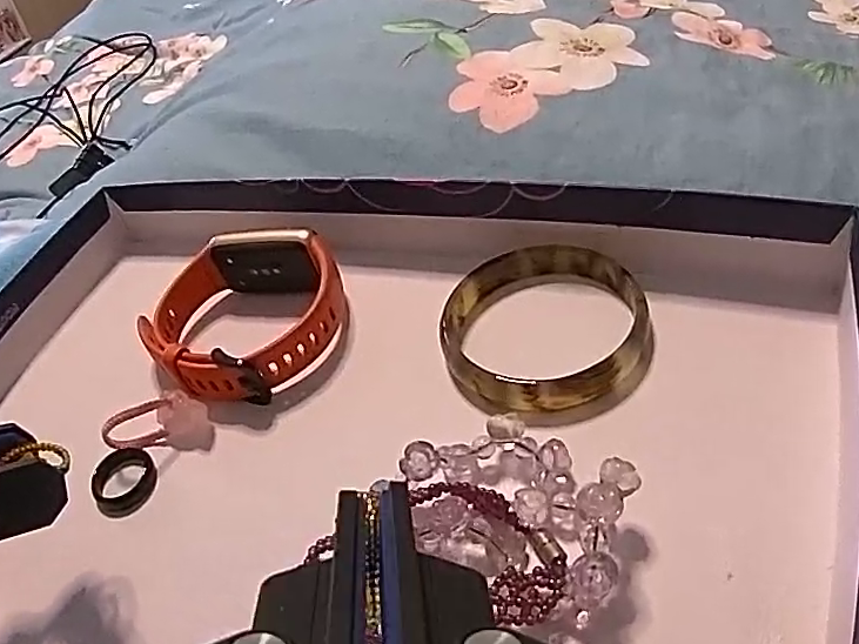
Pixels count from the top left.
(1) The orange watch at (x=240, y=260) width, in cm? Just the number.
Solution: 6.6
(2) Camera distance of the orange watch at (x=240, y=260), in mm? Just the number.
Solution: 253
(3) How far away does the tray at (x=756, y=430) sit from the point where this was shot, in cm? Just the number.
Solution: 16.6
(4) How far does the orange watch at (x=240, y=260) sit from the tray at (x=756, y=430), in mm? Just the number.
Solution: 177
